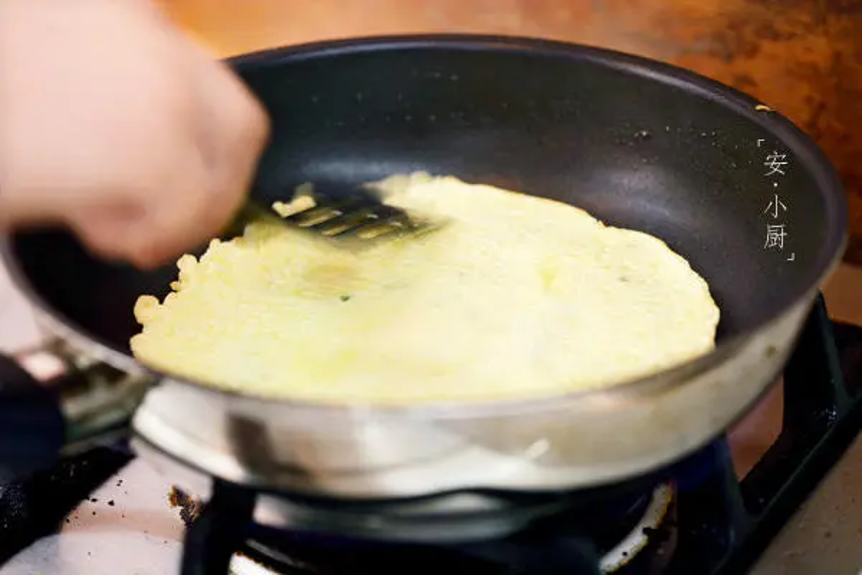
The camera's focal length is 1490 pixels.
Input: The length of the egg pancake at pixel (433, 308) is what? (in cm)
Output: That's around 19.6 cm.
